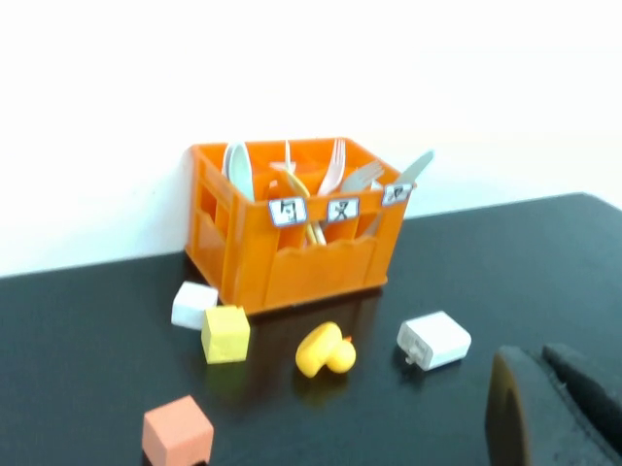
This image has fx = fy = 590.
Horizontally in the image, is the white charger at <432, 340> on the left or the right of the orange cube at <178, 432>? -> right
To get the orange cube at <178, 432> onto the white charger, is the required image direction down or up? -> up
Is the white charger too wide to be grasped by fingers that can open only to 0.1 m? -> no
